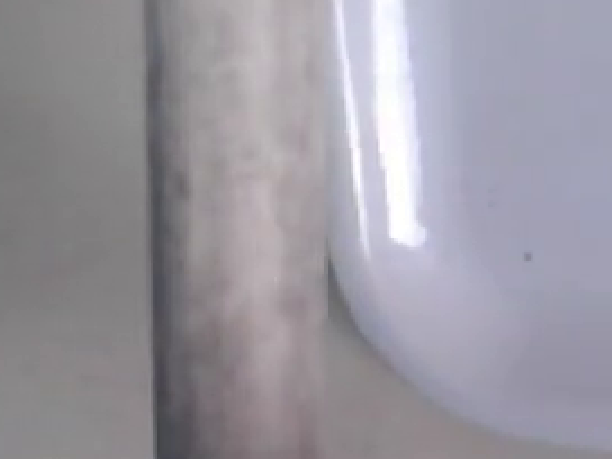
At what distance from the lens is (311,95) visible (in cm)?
7.8

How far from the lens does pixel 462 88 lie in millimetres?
170

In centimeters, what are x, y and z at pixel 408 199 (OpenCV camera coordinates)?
(1.6, -0.5, 17.8)

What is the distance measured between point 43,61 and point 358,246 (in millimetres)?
84

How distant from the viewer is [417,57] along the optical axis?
0.173 metres

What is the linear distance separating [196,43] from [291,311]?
0.79 inches

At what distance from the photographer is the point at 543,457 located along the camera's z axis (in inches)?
7.06

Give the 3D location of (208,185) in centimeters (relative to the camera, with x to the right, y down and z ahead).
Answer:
(-0.7, -0.3, 7.6)

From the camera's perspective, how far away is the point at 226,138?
0.076 metres

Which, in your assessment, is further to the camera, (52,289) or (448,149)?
(52,289)

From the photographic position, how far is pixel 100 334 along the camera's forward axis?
0.234 meters

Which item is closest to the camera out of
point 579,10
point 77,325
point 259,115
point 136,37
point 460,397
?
point 259,115

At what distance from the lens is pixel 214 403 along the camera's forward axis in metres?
0.080

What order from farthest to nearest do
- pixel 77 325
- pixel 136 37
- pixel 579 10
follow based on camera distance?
pixel 77 325 > pixel 136 37 > pixel 579 10

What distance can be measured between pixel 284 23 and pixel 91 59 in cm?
14.7

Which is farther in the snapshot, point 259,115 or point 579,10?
point 579,10

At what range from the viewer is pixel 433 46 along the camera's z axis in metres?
0.171

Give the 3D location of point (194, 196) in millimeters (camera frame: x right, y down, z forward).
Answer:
(-8, -2, 77)

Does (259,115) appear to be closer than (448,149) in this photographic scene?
Yes

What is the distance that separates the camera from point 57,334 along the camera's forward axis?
0.242 m

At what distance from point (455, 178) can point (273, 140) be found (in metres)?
0.101

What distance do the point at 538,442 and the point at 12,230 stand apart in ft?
0.409
